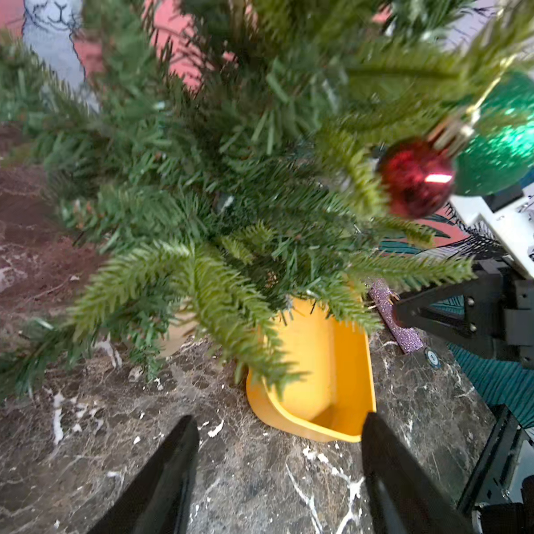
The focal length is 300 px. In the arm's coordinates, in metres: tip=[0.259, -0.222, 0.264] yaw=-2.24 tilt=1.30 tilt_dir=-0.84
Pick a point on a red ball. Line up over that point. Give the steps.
Red ball: at (418, 173)
Spot straight below the gripper: (121, 519)
Offset right in the image ≈ 0.015 m
Offset up in the image ≈ 0.059 m
Image right, in the arm's axes = (cos(yaw), sin(yaw)) = (cos(-2.24), sin(-2.24)) = (-0.620, -0.784)
Image up, in the arm's axes = (-sin(yaw), cos(yaw)) = (0.784, -0.620)
Move = offset right * image right + offset up * image up = 0.015 * (-0.620, -0.784) + 0.059 * (0.784, -0.620) = (0.037, -0.048) m
Goal = tip + move = (0.259, -0.222) + (0.037, -0.048) = (0.296, -0.270) m
Length of the move = sqrt(0.037^2 + (-0.048)^2) = 0.061 m
Already lined up (within 0.02 m)? 0.061 >= 0.02, so no
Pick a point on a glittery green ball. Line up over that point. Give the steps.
Glittery green ball: at (498, 158)
Spot straight below the gripper: (121, 519)
Offset right in the image ≈ 0.067 m
Offset up in the image ≈ 0.095 m
Image right, in the arm's axes = (cos(yaw), sin(yaw)) = (cos(-2.24), sin(-2.24)) = (-0.620, -0.784)
Image up, in the arm's axes = (-sin(yaw), cos(yaw)) = (0.784, -0.620)
Move = offset right * image right + offset up * image up = 0.067 * (-0.620, -0.784) + 0.095 * (0.784, -0.620) = (0.033, -0.111) m
Goal = tip + move = (0.259, -0.222) + (0.033, -0.111) = (0.292, -0.333) m
Length of the move = sqrt(0.033^2 + (-0.111)^2) = 0.116 m
Already lined up (within 0.02 m)? 0.116 >= 0.02, so no
